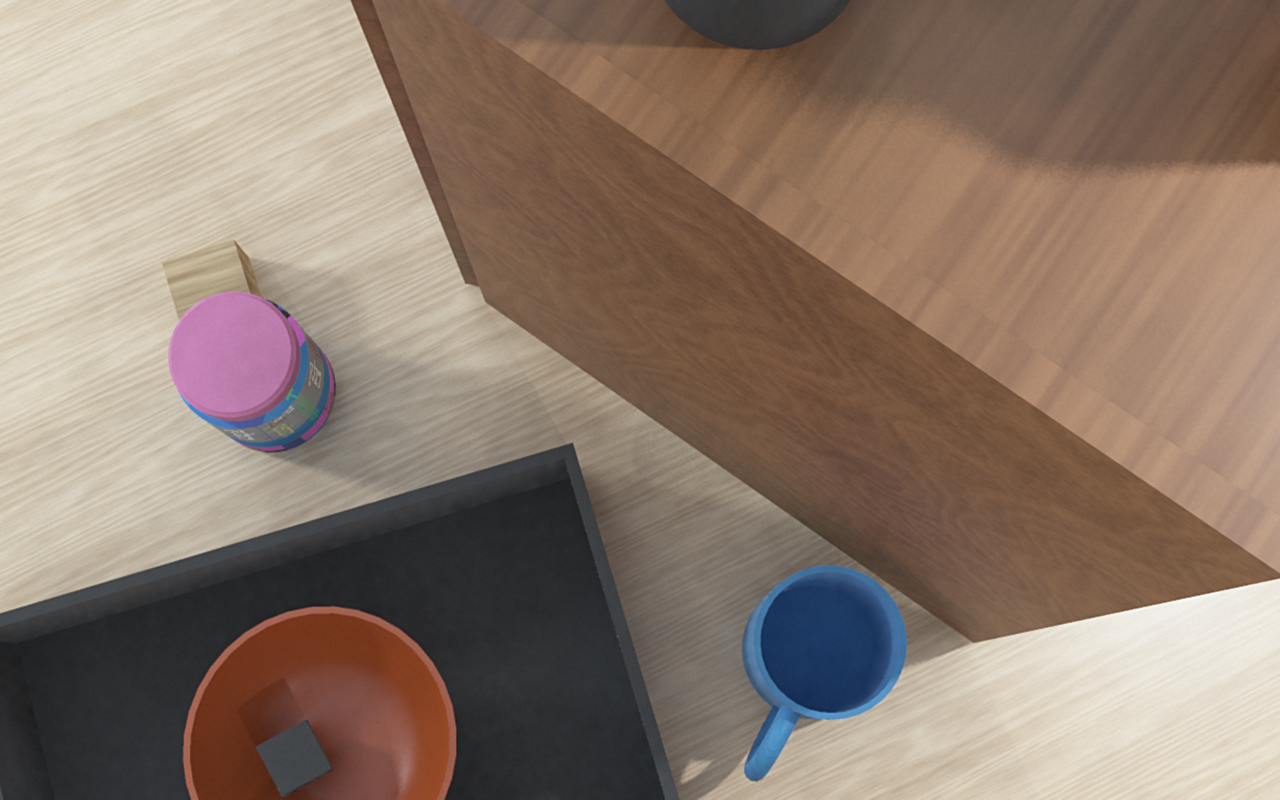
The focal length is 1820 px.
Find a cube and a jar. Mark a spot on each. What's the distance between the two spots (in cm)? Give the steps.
Cube: pixel (294, 758), depth ~ 84.2 cm
Jar: pixel (251, 371), depth ~ 83.2 cm
Offset across the image ~ 17.9 cm
Depth offset = 84.2 - 83.2 = 1.0 cm
Straight-line distance = sqrt(offset across the image**2 + depth offset**2) = sqrt(17.9**2 + 1.0**2) = 17.9 cm
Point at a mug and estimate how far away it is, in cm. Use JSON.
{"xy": [819, 653], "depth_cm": 90.9}
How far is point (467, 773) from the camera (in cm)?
90.0
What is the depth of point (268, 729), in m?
0.872
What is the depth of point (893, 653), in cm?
83.8
